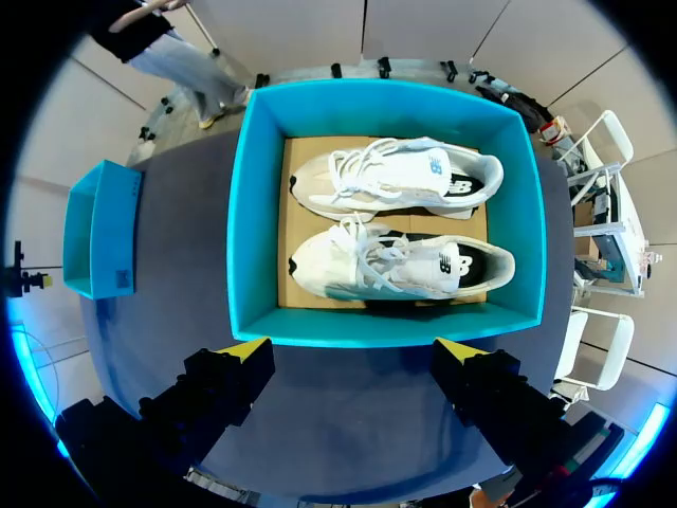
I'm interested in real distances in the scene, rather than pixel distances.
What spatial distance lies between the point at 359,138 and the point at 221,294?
0.359 metres

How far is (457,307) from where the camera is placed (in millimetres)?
319

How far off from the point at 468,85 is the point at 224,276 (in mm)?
1903

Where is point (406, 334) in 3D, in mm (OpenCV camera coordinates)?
(55, 76, 215)

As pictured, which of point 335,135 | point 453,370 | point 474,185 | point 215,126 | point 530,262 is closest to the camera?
point 453,370

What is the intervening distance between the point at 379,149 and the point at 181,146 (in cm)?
44.4

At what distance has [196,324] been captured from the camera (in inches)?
13.47

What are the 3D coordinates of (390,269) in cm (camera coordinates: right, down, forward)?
(4.2, 1.0, 24.8)

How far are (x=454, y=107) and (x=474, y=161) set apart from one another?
8.2 centimetres

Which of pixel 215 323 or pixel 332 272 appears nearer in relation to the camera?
pixel 332 272

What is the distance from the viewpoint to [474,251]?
0.937 ft

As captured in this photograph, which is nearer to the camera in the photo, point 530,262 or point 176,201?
point 530,262

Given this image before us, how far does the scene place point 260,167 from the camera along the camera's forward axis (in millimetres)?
254

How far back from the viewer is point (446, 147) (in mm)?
246

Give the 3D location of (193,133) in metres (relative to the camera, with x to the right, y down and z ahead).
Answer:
(-1.158, -0.915, 1.103)

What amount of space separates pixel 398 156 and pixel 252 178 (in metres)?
0.177

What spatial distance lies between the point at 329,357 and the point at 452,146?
368mm

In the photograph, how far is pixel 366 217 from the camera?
1.049 ft

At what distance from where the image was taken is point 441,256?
0.229 metres

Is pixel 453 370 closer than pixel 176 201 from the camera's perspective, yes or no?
Yes

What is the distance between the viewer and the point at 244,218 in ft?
0.730

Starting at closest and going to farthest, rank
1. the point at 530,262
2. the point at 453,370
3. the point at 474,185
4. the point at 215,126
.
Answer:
the point at 453,370 → the point at 530,262 → the point at 474,185 → the point at 215,126

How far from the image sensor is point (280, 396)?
1.129 feet
